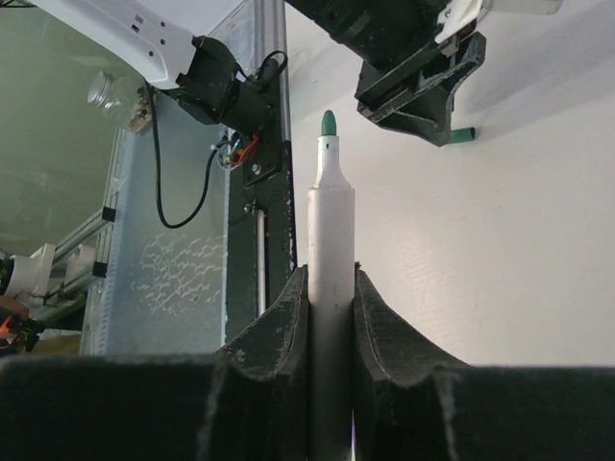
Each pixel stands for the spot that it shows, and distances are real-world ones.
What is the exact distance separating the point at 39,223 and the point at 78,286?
3.982 feet

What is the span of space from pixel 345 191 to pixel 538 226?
0.26 metres

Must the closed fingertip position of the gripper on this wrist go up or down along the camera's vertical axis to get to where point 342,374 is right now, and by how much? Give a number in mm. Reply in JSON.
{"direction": "down", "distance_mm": 20}

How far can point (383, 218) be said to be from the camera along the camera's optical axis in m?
0.41

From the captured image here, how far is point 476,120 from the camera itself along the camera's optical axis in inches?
14.43

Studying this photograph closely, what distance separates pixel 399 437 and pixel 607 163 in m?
0.31

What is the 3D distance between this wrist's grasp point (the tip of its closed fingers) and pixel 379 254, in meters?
0.26

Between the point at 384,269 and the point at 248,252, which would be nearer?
the point at 384,269

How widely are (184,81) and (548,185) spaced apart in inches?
15.48

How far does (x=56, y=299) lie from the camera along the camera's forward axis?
3.055ft

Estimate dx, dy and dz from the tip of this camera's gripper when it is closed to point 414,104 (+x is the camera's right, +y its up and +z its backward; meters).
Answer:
(0.073, 0.114, -0.163)

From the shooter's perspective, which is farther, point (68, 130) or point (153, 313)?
point (68, 130)

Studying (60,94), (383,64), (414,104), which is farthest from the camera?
(60,94)

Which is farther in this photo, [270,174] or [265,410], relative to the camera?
[270,174]

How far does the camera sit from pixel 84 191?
5.922 ft

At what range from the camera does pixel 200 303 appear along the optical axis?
1.913 ft

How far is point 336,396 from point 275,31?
0.66 metres

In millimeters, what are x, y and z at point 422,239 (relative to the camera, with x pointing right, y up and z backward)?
(105, -8, -372)

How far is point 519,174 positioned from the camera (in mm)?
326

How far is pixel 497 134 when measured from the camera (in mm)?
348

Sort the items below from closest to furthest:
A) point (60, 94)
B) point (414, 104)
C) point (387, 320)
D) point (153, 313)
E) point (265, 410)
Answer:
point (265, 410) < point (387, 320) < point (414, 104) < point (153, 313) < point (60, 94)

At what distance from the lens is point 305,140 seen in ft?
1.75

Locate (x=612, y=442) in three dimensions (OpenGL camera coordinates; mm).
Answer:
(23, -16, -29)

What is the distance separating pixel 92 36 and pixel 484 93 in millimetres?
390

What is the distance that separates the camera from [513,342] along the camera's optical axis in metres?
0.29

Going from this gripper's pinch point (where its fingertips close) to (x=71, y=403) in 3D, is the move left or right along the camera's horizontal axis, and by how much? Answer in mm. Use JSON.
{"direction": "left", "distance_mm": 28}

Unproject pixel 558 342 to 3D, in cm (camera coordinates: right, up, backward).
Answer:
(17.4, -7.8, -27.4)
